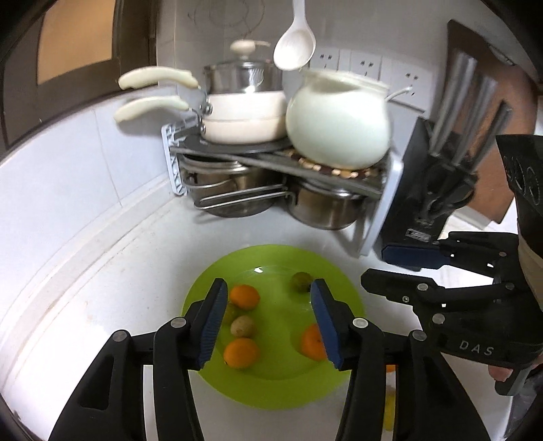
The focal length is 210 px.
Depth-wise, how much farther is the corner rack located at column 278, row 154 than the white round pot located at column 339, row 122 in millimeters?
91 millimeters
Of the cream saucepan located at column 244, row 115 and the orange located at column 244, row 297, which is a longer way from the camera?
the cream saucepan
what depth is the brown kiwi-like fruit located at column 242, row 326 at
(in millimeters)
202 millimeters
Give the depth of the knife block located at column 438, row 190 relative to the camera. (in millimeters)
197 millimeters
